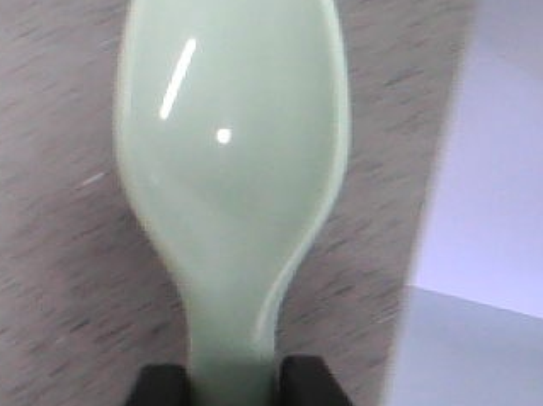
1. What's nearer the camera in this picture, the surface at 12,53 or the surface at 249,157?
Pretty sure it's the surface at 249,157.
2. Estimate depth: the surface at 36,253.
It's 307 mm away.
3. Please tell me the depth of the surface at 409,187 as seen from the camera.
Roughly 315 mm.
